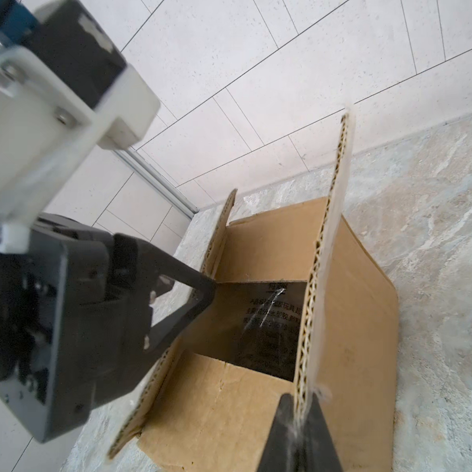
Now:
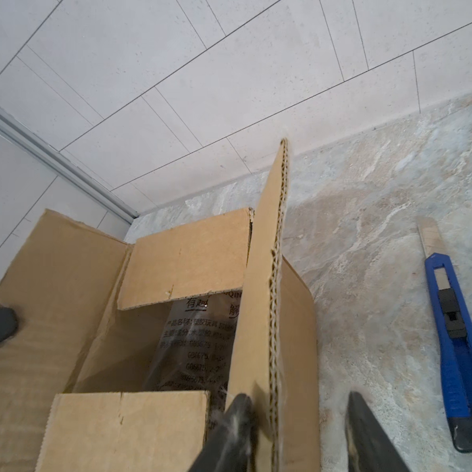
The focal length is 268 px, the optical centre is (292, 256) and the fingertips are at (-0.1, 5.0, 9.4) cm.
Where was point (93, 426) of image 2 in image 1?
[199, 383]
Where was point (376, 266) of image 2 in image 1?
[453, 266]
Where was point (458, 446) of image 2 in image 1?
out of view
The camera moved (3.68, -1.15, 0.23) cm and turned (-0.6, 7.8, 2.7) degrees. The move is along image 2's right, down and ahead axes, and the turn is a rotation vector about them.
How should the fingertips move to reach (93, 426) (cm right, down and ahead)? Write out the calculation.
Same point in image 1: (199, 383)
Lens distortion: small
Corrected for the turn = (199, 383) rotated by (0.6, -7.8, -2.7) degrees = (163, 392)
Disparity in x = 163 - 93 = 70 px
Pixels from centre = 163 - 292 = -129 px
Depth = (focal length · move right - pixels from centre · move ahead) / disparity = (268 · 3.68 - (-129) · 0.23) / 70 = (986.24 - (-29.67)) / 70 = 1015.91 / 70 = 14.5 cm
Right of the camera ≈ -10.8 cm
Down from the camera ≈ 8.6 cm
From the fingertips = (right, down, depth) - fingertips = (-10.8, 8.6, 14.5) - (-0.1, 5.0, 9.4) = (-10.7, 3.6, 5.1) cm
Between the fingers? no
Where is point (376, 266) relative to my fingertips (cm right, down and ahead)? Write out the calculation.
Same point in image 1: (453, 266)
Lens distortion: small
Corrected for the turn = (453, 266) rotated by (0.6, -7.8, -2.7) degrees = (407, 256)
Disparity in x = 407 - 376 = 31 px
Pixels from centre = 407 - 292 = 115 px
Depth = (focal length · move right - pixels from centre · move ahead) / disparity = (268 · 3.68 - 115 · 0.23) / 31 = (986.24 - 26.45) / 31 = 959.79 / 31 = 31.0 cm
Right of the camera = (x - centre x) · depth / focal length = (376 - 292) · 31.0 / 268 = 9.7 cm
Down from the camera = (y - centre y) · depth / focal length = (266 - 256) · 31.0 / 268 = 1.2 cm
From the fingertips = (right, down, depth) - fingertips = (9.7, 1.2, 31.0) - (-0.1, 5.0, 9.4) = (9.8, -3.8, 21.6) cm
Between the fingers? no
